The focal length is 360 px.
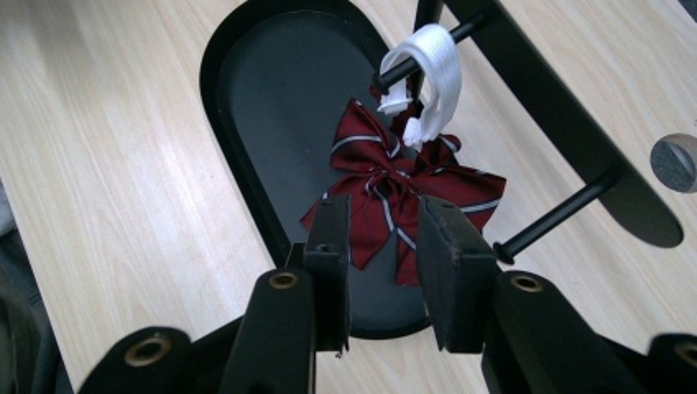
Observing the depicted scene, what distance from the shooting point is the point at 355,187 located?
284mm

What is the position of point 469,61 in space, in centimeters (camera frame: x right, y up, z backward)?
(10.6, 11.8, -31.0)

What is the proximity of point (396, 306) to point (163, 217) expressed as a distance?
20.8cm

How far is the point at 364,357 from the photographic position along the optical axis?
0.899 ft

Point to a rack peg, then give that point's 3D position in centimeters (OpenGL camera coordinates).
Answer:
[466,27], at (3.9, 5.6, -11.8)

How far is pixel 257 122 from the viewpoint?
0.311m

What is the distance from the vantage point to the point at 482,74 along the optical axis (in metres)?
0.307

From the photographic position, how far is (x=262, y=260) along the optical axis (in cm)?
29.2

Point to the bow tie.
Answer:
(395,197)

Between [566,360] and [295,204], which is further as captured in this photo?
[295,204]

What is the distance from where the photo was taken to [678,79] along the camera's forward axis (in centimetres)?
29.7

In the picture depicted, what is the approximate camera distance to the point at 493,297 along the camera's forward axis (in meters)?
0.070

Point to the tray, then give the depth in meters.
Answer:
(249, 99), 0.316 meters

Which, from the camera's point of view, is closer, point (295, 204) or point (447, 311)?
point (447, 311)

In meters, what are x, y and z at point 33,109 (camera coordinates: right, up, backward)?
(-0.293, 0.082, -0.330)

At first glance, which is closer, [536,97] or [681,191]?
[536,97]

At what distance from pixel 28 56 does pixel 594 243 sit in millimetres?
532

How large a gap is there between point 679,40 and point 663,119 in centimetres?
7.3

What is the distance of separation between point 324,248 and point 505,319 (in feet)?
0.121

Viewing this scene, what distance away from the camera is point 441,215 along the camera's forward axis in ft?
0.293
